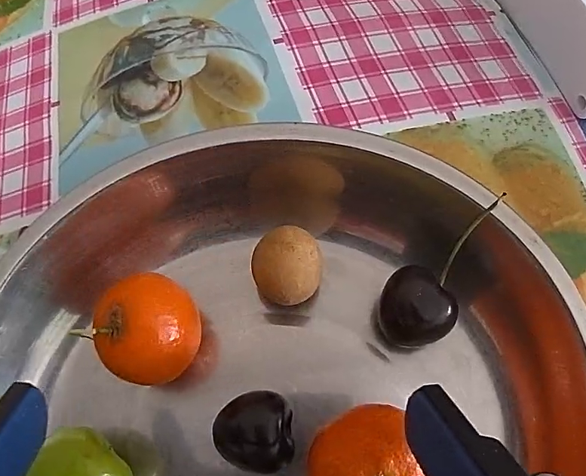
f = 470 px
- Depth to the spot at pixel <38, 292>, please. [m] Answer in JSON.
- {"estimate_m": 0.149}
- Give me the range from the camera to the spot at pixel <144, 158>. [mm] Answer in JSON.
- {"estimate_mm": 155}
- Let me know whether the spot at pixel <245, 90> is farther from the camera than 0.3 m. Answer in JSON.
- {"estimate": false}
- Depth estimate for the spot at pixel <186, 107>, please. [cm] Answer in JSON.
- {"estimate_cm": 20.6}
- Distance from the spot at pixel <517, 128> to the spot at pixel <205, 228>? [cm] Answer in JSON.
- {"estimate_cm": 15.2}
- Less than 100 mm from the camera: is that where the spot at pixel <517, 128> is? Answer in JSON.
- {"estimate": false}
